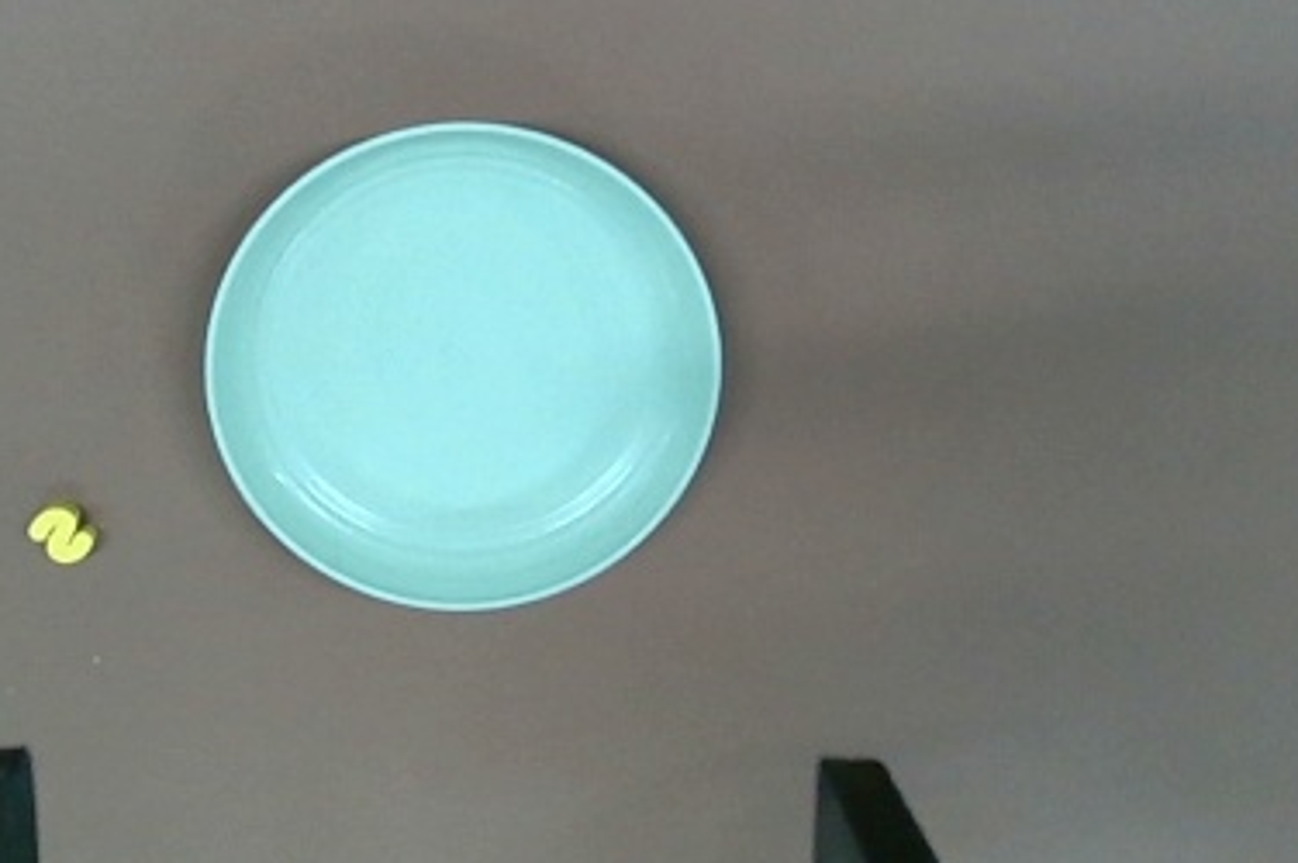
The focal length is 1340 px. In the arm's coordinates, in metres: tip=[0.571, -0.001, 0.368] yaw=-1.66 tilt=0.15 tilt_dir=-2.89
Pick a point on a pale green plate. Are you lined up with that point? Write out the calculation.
Pale green plate: pixel (464, 367)
Going straight down, the gripper lands at: (440, 220)
Offset right in the image ≈ 0.007 m
Offset up in the image ≈ -0.061 m
Image right, in the arm's axes = (cos(yaw), sin(yaw)) = (cos(-1.66), sin(-1.66)) = (-0.089, -0.996)
Image up, in the arm's axes = (-sin(yaw), cos(yaw)) = (0.996, -0.089)
Move = offset right × image right + offset up × image up = 0.007 × (-0.089, -0.996) + (-0.061) × (0.996, -0.089) = (-0.061, -0.002) m
Target = tip + move = (0.571, -0.001) + (-0.061, -0.002) = (0.510, -0.003) m
Length of the move = √((-0.061)² + (-0.002)²) = 0.061 m
Lined up (within 0.02 m)? 0.061 ≥ 0.02, so no
